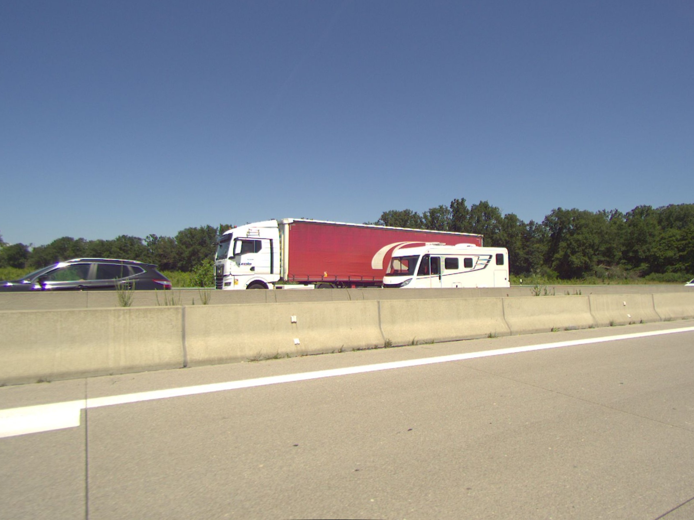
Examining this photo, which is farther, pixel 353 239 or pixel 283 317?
pixel 353 239

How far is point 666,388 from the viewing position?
211 inches

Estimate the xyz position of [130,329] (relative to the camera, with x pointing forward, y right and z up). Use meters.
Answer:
(5.78, -2.97, -0.91)

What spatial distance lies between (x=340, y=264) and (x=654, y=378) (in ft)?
55.5

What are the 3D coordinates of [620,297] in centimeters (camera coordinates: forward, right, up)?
(1267, 801, -106)

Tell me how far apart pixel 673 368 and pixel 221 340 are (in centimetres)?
681

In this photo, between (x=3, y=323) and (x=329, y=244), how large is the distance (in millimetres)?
17116

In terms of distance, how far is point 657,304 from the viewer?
13834 mm

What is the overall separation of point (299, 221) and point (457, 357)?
15438 millimetres

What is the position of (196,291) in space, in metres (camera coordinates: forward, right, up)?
(8.46, -3.01, -0.60)

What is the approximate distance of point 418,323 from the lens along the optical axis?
846 cm

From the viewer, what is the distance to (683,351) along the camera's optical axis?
783 cm

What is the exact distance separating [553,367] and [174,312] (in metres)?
5.62

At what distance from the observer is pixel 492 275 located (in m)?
22.6

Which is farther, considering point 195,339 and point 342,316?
point 342,316

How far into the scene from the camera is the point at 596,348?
7820 millimetres

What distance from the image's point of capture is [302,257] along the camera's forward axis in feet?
68.8

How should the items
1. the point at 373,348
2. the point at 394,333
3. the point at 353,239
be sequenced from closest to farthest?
the point at 373,348 < the point at 394,333 < the point at 353,239

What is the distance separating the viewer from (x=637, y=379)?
5755 mm

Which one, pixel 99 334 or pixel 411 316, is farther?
pixel 411 316

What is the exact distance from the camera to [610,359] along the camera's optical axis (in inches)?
273

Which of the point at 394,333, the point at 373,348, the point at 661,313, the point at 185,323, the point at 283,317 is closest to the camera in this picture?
the point at 185,323

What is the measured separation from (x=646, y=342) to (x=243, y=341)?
7.80 meters
